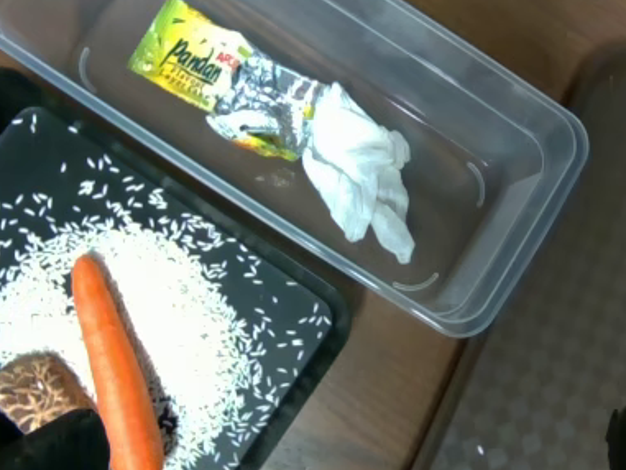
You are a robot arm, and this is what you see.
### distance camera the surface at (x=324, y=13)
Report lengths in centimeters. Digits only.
33.1

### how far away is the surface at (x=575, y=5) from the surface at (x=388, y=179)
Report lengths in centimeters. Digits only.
20.1

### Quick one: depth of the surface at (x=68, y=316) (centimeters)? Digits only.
34.8

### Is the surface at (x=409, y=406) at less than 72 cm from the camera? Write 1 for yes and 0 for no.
1

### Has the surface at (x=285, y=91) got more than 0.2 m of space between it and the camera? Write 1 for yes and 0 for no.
1

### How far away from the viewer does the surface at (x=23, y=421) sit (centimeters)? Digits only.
32.6

